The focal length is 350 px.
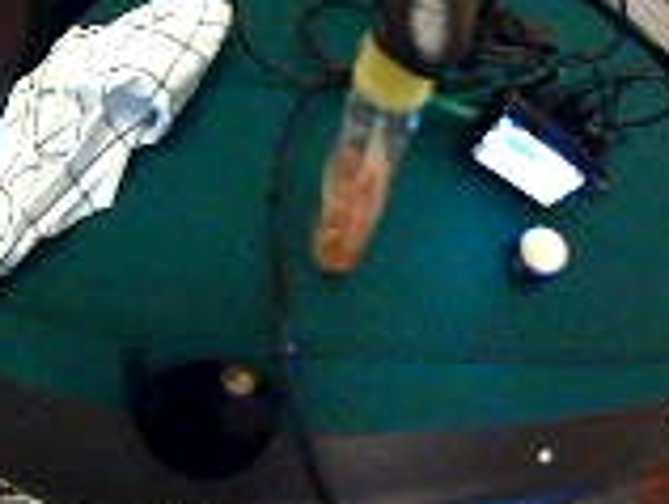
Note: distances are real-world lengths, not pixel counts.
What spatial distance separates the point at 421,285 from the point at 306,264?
10.3 cm

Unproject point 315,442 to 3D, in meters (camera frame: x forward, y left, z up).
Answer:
(0.250, 0.021, -0.150)

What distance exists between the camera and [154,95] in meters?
0.269

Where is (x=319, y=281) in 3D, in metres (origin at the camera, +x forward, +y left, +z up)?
(0.294, 0.013, -0.025)

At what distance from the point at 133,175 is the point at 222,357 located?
19.0 centimetres

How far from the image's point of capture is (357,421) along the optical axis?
25.9cm

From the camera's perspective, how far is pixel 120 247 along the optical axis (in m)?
0.275

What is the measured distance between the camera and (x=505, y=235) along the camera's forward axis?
0.331 meters

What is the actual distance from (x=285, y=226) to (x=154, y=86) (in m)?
0.179

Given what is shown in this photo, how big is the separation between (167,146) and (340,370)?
10.43 inches

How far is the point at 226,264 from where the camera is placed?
28.5 cm

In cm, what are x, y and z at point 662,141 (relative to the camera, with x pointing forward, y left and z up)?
(46.0, -65.1, 24.4)

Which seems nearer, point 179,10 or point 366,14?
point 179,10

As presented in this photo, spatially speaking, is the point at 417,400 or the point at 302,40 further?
the point at 302,40

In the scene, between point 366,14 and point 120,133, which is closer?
point 120,133

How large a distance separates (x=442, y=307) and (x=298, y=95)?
0.866 ft

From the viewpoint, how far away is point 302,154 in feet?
1.080

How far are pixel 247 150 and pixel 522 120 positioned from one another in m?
0.255

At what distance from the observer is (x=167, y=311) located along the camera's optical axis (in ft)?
0.872

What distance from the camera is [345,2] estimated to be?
40.0cm

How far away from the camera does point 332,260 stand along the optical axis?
0.883 ft
